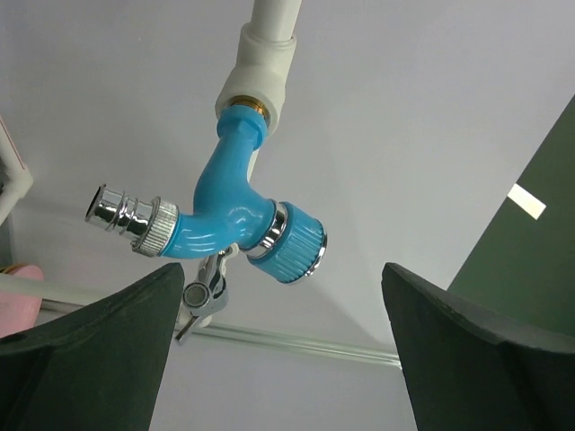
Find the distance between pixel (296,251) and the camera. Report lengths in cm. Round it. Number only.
17
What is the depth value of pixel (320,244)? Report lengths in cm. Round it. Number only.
18
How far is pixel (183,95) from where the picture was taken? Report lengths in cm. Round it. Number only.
58
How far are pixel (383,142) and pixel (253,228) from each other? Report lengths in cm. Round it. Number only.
54
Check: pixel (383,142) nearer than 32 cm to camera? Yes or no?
no
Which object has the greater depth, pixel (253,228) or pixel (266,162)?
pixel (266,162)
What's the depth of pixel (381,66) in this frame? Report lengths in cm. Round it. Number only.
57
